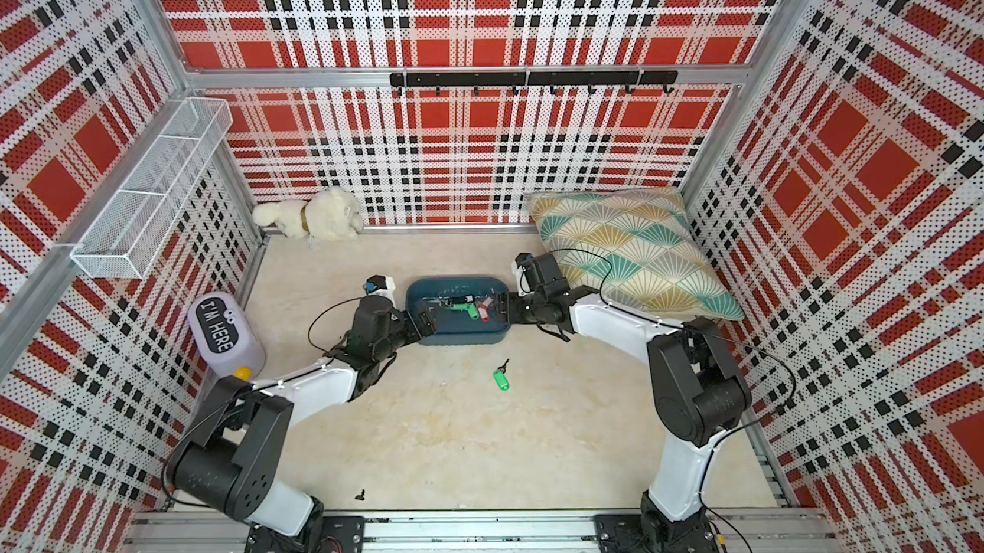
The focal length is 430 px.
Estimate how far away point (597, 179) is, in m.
1.179
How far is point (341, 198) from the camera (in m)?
1.137
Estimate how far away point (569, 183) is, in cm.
119.0
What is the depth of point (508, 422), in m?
0.889
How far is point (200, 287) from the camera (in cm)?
99.8
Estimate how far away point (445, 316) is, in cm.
105.3
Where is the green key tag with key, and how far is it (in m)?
(499, 374), 0.954 m
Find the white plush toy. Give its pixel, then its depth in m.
(331, 214), 1.141 m
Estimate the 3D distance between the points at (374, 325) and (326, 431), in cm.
33.0
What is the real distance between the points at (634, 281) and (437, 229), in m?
0.590
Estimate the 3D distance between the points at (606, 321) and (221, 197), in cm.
96.9
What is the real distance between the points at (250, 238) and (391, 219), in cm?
40.8
